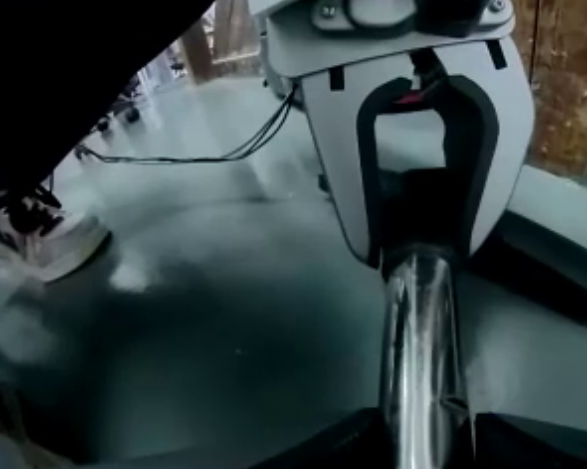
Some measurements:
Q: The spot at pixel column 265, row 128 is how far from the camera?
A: 0.544 m
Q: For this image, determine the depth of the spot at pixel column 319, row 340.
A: 0.186 m
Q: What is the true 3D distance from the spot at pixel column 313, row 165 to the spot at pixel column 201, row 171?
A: 0.191 m
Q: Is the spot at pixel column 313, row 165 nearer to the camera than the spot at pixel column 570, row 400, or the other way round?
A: the spot at pixel column 570, row 400
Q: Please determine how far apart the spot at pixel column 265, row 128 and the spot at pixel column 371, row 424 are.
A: 0.526 m
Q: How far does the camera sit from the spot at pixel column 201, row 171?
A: 0.481 m
